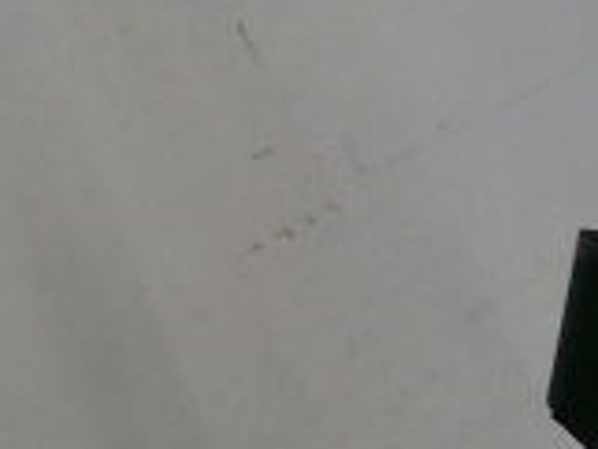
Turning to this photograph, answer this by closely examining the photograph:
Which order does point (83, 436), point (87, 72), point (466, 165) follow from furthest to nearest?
point (466, 165) → point (87, 72) → point (83, 436)

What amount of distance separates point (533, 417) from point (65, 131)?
17.3cm

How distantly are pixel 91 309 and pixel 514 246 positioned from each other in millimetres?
139

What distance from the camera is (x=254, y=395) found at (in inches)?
9.97

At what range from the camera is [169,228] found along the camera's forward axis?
0.258 metres

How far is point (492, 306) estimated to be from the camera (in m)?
0.278

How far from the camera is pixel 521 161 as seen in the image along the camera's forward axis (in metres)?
0.291

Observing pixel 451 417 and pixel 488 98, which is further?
pixel 488 98

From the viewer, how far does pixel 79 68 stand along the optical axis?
10.28 inches

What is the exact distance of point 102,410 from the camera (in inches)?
9.48

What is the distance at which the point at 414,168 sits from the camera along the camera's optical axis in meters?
0.282

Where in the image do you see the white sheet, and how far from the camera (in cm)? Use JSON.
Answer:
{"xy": [113, 146], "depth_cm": 25.9}

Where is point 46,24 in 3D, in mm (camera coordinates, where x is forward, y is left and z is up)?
(262, 85, 68)

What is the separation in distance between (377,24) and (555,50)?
0.204ft

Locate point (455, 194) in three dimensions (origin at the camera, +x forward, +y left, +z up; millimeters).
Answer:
(283, -49, 10)

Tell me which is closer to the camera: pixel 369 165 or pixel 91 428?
pixel 91 428

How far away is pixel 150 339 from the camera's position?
0.249 meters

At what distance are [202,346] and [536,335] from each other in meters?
0.107
